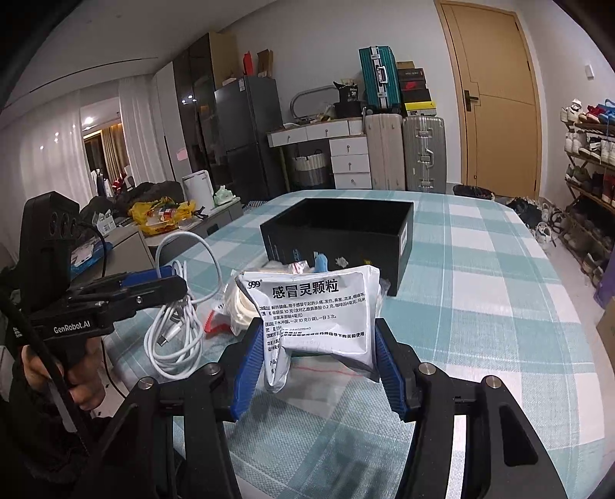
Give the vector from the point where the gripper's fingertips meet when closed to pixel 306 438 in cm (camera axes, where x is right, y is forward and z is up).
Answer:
(-1.0, 0.6, -8.7)

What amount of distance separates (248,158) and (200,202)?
1426 mm

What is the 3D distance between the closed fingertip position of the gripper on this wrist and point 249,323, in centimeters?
8.8

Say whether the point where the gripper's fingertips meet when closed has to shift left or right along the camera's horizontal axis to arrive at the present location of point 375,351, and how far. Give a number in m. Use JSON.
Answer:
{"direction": "right", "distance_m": 0.026}

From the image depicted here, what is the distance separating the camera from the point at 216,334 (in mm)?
239

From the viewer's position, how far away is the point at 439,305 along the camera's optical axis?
231mm

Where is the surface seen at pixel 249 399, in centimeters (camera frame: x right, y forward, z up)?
(-2.7, 7.7, -5.1)

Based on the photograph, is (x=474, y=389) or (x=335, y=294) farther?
(x=335, y=294)

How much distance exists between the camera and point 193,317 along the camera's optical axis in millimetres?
159

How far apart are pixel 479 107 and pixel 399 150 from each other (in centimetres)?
105.6

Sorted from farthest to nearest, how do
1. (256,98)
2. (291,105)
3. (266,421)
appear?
(291,105) > (256,98) > (266,421)

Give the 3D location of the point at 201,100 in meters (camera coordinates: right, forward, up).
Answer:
(-1.433, 2.075, 2.013)

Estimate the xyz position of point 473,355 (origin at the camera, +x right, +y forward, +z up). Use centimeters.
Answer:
(13.8, 16.7, -8.0)

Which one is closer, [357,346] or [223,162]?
[357,346]

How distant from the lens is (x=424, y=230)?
390 mm

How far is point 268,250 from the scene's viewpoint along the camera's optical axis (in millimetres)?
314

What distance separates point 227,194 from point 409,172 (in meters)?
1.418

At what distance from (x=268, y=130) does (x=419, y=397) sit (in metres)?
2.638

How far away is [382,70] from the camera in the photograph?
1360 mm

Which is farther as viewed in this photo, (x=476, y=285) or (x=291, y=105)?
(x=291, y=105)

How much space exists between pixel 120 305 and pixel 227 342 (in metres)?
0.132

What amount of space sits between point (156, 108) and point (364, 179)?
3264 mm

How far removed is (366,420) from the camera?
0.468 ft

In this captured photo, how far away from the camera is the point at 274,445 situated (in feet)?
0.430

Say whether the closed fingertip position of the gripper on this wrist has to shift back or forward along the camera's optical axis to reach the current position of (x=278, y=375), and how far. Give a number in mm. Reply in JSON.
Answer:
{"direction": "back", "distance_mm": 23}

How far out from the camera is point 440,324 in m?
0.208

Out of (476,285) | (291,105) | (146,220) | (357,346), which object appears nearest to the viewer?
(357,346)
